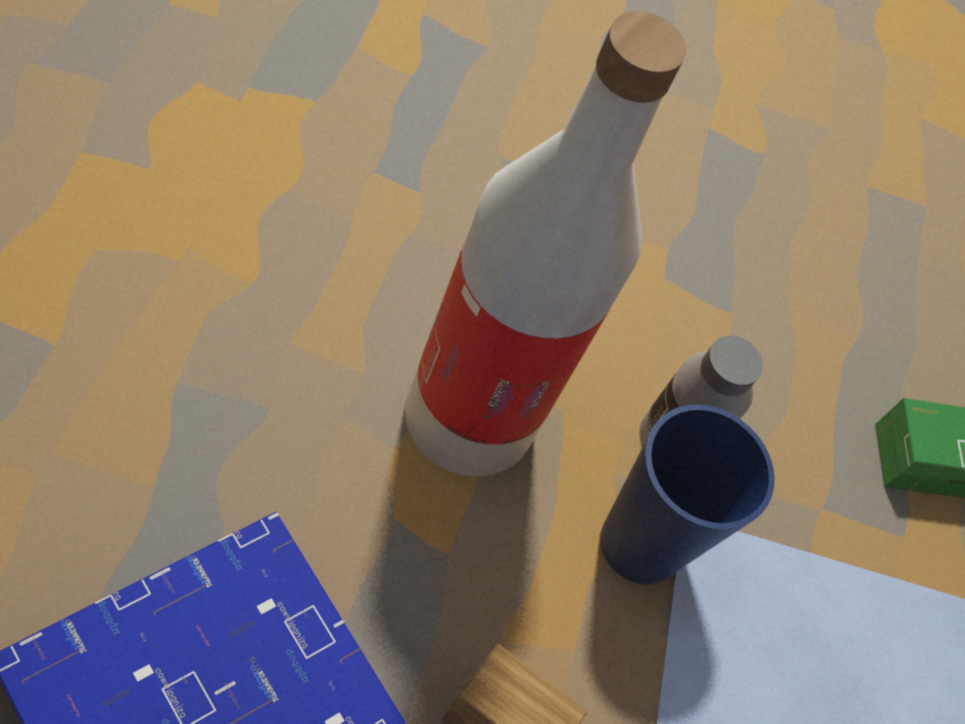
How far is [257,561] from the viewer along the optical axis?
61.0cm

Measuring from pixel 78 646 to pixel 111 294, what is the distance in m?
0.214

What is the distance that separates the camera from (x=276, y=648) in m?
0.591

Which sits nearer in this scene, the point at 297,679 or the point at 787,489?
the point at 297,679

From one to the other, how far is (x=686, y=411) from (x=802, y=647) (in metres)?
0.165

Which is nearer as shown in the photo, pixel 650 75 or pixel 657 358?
pixel 650 75

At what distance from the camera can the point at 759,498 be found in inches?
24.23

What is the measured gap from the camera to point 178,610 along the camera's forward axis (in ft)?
1.933

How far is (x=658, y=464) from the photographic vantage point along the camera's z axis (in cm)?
66.5

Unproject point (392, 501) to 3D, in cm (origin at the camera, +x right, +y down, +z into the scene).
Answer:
(-4.9, 7.6, 67.7)

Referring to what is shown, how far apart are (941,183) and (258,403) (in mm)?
523

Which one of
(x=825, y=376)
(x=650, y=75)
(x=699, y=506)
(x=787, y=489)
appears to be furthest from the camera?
(x=825, y=376)

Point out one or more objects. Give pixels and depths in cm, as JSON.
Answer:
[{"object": "cup", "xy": [697, 479], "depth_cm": 66.8}]

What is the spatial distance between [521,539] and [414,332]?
13.9 cm

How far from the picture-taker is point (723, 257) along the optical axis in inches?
32.23

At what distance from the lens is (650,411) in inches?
28.50

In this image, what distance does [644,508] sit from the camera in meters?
0.616

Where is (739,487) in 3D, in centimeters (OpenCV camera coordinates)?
(13.2, 6.4, 64.1)
